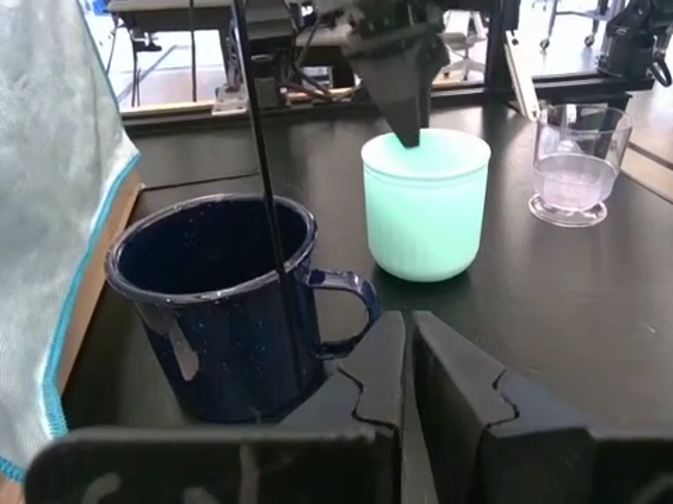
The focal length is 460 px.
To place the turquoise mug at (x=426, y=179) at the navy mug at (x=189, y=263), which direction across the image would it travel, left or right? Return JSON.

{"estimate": "left"}

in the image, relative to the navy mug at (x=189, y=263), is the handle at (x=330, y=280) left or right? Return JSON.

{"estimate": "right"}

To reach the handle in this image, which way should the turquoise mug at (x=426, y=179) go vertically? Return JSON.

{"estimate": "down"}

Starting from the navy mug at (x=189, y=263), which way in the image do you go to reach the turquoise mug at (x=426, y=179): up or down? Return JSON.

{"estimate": "up"}

